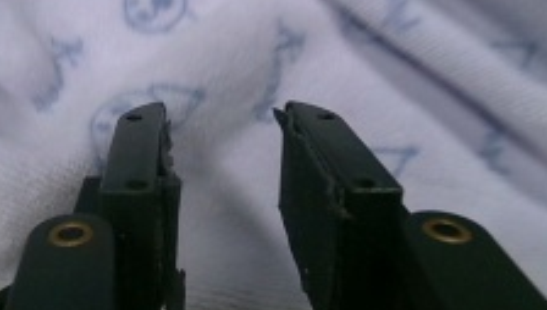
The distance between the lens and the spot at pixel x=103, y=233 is 0.07 metres.
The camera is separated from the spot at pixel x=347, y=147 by 0.09 metres.
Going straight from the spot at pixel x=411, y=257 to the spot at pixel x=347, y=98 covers 0.10 metres.
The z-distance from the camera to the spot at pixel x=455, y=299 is 0.07 metres.
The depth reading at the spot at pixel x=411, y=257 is 0.08 metres.
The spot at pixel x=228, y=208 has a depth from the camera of 0.15 metres.
